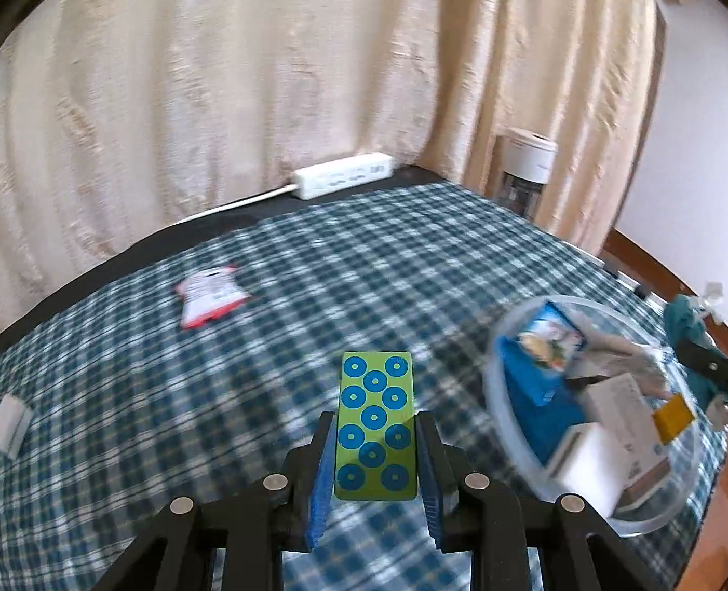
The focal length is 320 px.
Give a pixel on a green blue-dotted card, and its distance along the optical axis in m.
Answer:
(377, 424), 0.110 m

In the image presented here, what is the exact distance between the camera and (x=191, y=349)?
0.254 meters

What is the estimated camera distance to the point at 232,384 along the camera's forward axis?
0.227 meters

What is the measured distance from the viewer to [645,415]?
0.536 feet

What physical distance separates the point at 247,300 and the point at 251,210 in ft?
0.668

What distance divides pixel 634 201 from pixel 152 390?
287.2 centimetres

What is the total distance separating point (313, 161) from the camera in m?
0.499

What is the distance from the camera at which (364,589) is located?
12.0 cm

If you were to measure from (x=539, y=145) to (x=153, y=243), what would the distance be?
0.720 metres

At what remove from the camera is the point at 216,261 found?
358 mm

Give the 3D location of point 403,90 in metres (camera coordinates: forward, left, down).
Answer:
(0.481, -0.063, -0.369)

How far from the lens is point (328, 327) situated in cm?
27.6

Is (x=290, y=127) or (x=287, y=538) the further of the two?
(x=290, y=127)

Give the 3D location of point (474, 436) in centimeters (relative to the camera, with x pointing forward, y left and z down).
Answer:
(19.6, -7.7, 9.7)

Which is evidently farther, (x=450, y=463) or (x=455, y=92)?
(x=455, y=92)

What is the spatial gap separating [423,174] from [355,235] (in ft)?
0.944

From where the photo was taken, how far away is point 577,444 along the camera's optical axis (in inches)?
5.46

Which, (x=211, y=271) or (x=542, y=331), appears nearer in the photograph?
(x=542, y=331)
